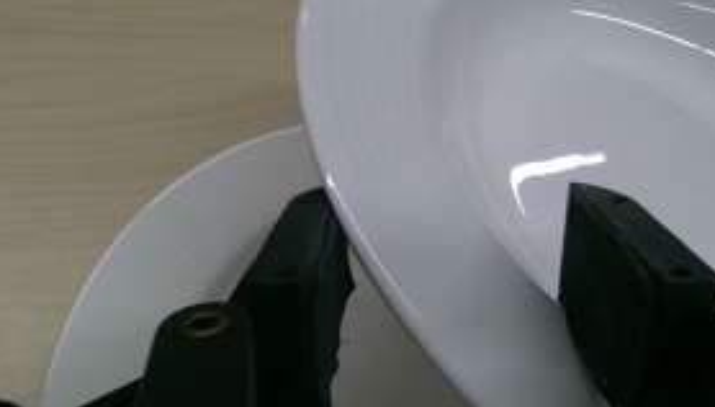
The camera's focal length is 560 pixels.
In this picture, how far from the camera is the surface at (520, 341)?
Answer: Approximately 8.6 centimetres.
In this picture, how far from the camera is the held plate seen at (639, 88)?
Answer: Approximately 17.4 centimetres.
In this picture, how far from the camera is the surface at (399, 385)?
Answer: Approximately 20.1 centimetres.
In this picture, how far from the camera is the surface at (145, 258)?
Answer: Approximately 17.3 centimetres.
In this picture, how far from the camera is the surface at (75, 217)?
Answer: Approximately 22.5 centimetres.
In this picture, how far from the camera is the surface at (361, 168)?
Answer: Approximately 9.3 centimetres.
